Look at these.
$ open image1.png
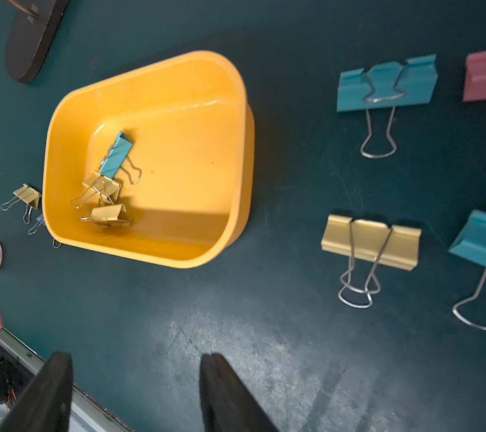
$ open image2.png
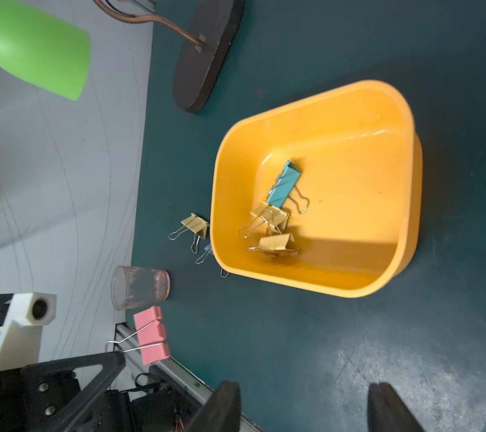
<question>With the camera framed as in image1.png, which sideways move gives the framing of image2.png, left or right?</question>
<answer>left</answer>
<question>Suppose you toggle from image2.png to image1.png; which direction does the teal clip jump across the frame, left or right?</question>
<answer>left</answer>
